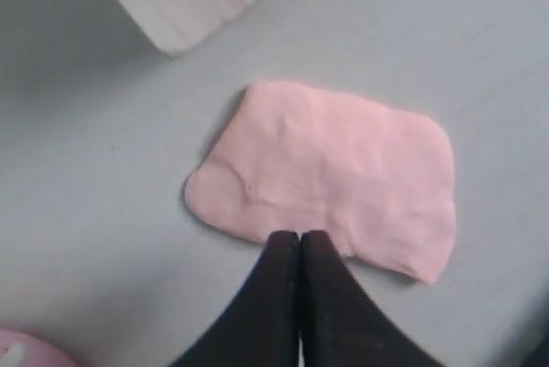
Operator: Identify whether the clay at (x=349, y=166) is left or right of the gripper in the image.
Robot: Right!
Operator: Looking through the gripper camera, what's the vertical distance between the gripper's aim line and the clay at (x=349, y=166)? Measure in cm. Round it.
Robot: 1 centimeter up relative to the gripper axis.
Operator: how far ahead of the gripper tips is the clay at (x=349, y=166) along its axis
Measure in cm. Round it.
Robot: About 3 centimeters along the axis.
